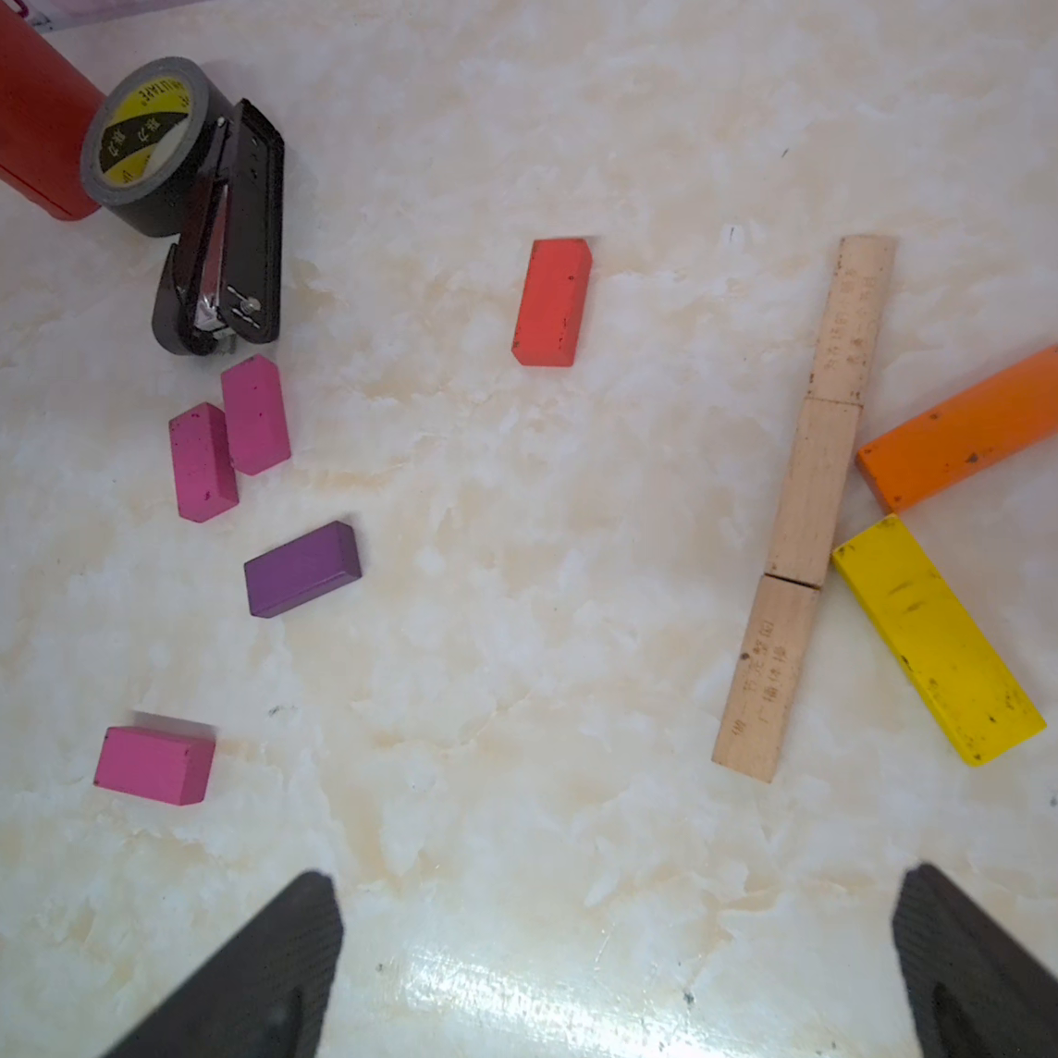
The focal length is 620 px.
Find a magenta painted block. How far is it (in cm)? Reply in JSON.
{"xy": [153, 764], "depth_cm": 32.2}
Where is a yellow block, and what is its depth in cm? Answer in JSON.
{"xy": [973, 695], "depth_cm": 23.3}
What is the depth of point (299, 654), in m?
0.332
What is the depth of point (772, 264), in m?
0.307
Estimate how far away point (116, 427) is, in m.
0.404
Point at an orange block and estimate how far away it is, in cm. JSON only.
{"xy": [1040, 394], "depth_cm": 24.9}
